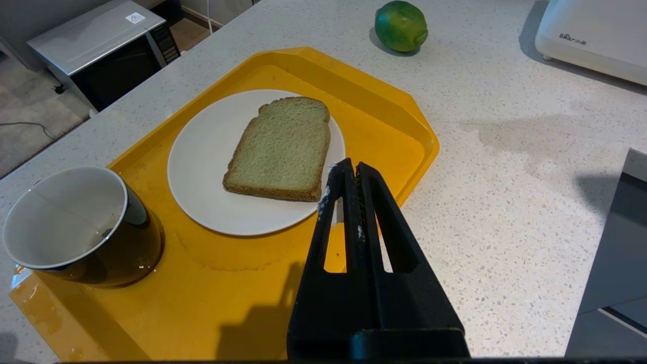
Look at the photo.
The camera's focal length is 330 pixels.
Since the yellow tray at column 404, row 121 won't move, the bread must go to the right in the image to meet it.
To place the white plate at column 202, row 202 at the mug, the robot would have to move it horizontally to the left in the image.
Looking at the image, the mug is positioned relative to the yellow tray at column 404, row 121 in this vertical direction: down.
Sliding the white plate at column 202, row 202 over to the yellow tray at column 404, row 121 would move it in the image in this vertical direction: up.
